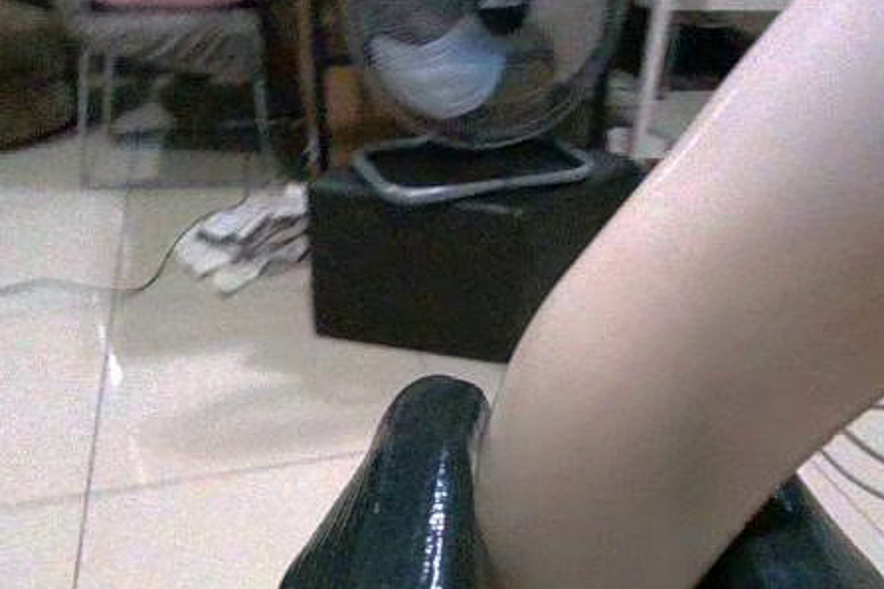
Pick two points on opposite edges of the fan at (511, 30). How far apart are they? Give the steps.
True size ≈ 41.7 cm
Edge pixels: (349, 36), (617, 27)
Size in the image = √((617 - 349)² + (36 - 27)²) = 268 px
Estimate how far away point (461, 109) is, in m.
1.206
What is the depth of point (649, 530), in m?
0.061
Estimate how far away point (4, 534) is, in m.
0.999
